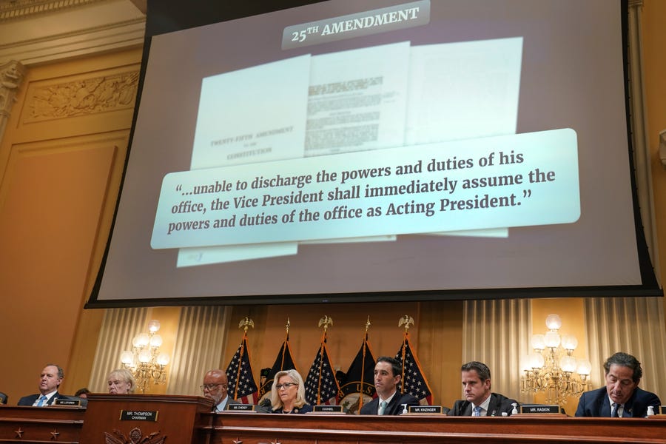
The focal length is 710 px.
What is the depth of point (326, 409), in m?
3.561
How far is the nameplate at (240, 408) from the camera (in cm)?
391.0
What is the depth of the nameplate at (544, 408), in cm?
310.9
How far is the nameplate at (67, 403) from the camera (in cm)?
405.9
